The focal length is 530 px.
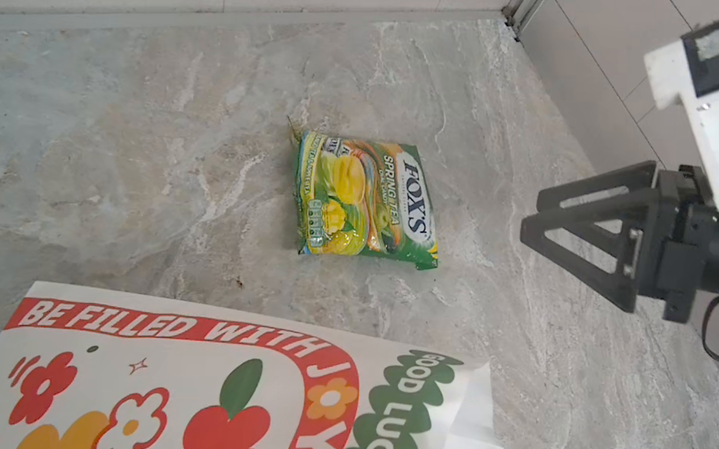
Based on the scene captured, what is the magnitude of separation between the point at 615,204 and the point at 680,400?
414 millimetres

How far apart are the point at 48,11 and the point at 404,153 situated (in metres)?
0.356

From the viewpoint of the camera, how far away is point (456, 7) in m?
0.803

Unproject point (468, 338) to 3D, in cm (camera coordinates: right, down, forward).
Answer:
(11.0, 10.8, 50.7)

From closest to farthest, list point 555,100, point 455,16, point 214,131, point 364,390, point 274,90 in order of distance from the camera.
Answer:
point 364,390
point 214,131
point 274,90
point 455,16
point 555,100

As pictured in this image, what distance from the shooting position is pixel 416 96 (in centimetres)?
65.3

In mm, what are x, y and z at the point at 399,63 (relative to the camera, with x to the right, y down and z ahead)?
(54, -184, 671)

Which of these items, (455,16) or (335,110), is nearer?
(335,110)

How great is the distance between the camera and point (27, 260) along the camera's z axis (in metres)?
0.421

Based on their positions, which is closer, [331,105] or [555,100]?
[331,105]

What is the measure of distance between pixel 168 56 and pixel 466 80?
0.358 metres

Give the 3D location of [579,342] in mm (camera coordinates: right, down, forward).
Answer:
(248, 124, 550)

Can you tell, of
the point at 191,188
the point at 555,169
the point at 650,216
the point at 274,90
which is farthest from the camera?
the point at 555,169

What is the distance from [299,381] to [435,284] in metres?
0.346

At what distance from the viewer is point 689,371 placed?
0.584 meters

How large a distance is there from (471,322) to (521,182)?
209 mm

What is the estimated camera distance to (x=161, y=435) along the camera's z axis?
0.641ft

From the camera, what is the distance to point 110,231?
0.451 meters

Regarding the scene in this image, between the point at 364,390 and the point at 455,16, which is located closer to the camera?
the point at 364,390

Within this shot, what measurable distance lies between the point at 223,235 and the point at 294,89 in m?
0.189

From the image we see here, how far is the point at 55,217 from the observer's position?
17.47 inches

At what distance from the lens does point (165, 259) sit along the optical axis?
45.3 cm

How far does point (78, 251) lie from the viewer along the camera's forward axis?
1.430ft
